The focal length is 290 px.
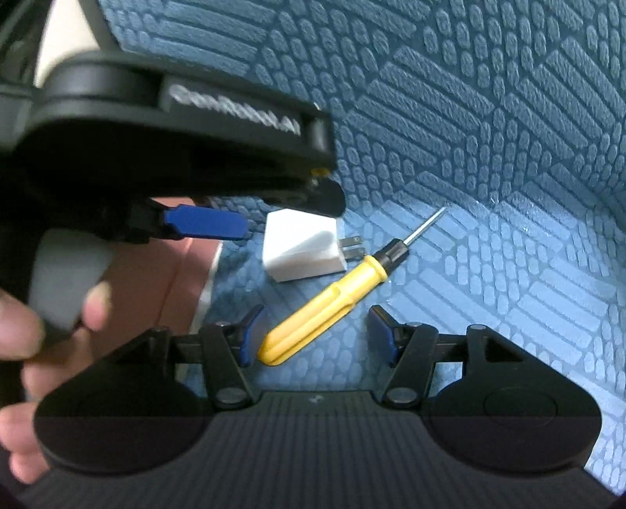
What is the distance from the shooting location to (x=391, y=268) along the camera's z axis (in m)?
0.170

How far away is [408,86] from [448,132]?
0.116 feet

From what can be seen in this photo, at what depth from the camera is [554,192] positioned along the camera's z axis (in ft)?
0.473

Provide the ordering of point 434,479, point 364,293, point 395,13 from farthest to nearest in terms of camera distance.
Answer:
1. point 364,293
2. point 395,13
3. point 434,479

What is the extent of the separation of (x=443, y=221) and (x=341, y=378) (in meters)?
0.116

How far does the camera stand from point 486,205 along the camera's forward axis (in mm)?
173

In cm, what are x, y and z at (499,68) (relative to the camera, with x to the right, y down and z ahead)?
(9.4, -9.2, 11.2)

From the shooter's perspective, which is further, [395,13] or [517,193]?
[517,193]

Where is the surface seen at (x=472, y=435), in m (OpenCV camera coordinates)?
(0.029, 0.036, 0.041)

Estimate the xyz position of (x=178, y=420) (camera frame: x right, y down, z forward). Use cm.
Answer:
(-2.8, 3.5, 4.5)

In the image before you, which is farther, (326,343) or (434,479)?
(326,343)

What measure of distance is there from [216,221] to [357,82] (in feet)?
0.361

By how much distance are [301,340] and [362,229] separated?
0.083 meters

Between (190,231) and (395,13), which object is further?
(190,231)

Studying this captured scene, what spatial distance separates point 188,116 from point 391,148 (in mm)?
141

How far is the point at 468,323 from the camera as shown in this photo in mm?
141

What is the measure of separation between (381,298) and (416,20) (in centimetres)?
15.5

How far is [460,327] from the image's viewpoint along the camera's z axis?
0.466 feet

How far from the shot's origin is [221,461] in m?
0.037

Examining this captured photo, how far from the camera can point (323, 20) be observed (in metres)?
0.113

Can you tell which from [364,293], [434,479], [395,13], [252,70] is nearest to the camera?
[434,479]

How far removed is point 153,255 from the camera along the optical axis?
0.552ft

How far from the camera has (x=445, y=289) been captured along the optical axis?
158 millimetres
